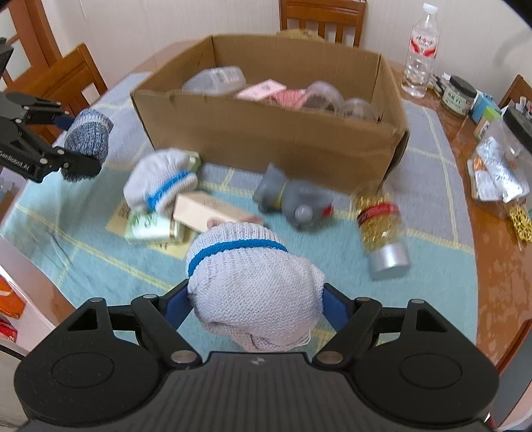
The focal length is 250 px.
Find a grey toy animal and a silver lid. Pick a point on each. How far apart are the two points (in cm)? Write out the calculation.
Grey toy animal: pixel (303, 203), depth ≈ 20.8 cm
Silver lid: pixel (388, 261), depth ≈ 18.4 cm
Gap across the image ≈ 8.5 cm
Depth gap = 20.8 − 18.4 = 2.4 cm
Total distance = √(gap across the image² + depth gap²) = √(8.5² + 2.4²) = 8.8 cm
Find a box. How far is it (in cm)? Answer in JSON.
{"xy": [344, 155], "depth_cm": 20.8}
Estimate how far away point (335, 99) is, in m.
0.258
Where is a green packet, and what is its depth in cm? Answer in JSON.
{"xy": [145, 227], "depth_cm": 22.9}
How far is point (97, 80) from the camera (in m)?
0.570
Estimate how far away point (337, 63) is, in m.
0.301
